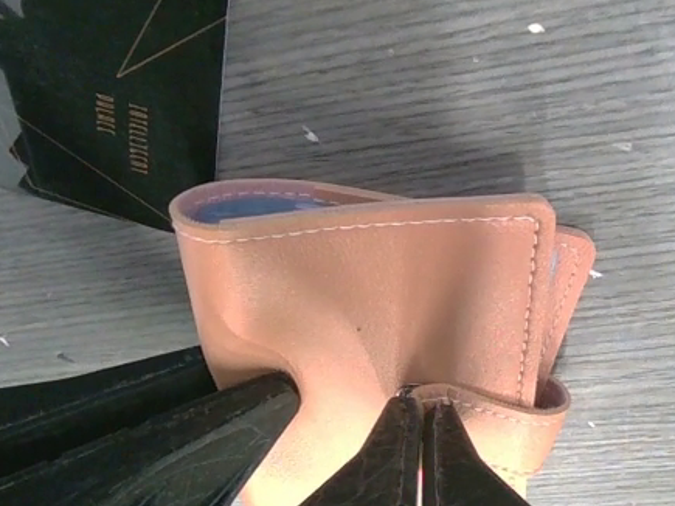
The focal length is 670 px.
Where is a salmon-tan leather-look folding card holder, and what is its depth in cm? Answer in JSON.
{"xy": [384, 295], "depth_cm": 13.3}
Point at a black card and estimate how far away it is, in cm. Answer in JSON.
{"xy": [72, 48], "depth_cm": 11.7}
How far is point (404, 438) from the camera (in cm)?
11.4
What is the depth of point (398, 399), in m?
0.143
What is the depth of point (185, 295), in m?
0.156
